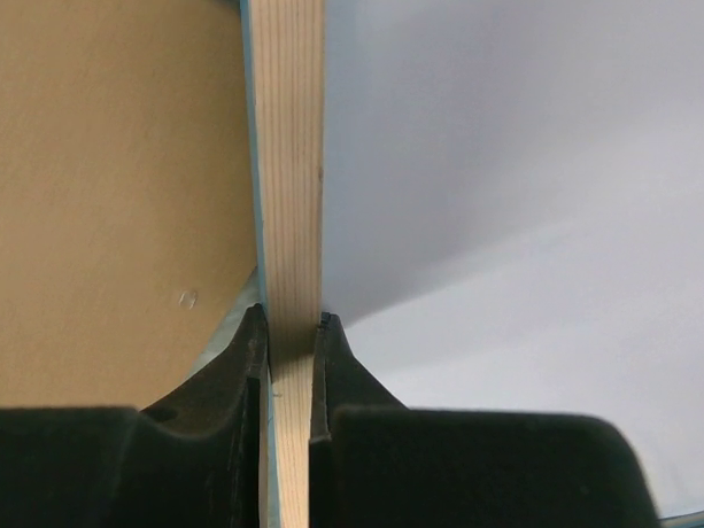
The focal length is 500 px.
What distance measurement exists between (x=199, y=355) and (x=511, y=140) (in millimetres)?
114

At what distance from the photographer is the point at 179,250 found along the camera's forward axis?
136 millimetres

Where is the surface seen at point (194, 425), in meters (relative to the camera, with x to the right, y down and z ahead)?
(-0.022, 0.022, 0.068)

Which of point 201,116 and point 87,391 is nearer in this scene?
point 201,116

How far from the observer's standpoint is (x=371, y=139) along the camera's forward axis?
0.441 ft

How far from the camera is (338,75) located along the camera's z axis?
0.402ft

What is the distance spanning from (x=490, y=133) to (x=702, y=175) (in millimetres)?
79

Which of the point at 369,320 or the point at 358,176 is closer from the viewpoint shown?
the point at 358,176

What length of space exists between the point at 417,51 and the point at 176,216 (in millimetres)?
75

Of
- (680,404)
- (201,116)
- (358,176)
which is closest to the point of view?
(201,116)

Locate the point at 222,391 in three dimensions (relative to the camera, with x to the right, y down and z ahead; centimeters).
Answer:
(-2.2, 2.2, 8.4)

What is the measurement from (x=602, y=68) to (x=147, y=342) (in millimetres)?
153

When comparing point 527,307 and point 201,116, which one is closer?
point 201,116

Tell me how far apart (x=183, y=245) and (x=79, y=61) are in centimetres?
5.1

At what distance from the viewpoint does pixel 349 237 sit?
15.0 cm

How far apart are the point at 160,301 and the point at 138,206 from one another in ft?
0.101

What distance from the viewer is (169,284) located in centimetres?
14.0

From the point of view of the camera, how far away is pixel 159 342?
0.150m

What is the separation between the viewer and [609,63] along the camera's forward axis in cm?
14.0

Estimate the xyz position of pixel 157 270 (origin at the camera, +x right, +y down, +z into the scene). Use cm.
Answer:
(-5.5, 0.2, 13.8)

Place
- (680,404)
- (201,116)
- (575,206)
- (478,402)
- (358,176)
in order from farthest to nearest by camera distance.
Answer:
(680,404), (478,402), (575,206), (358,176), (201,116)

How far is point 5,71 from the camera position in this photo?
10.4 cm

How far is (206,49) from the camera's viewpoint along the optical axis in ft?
0.365
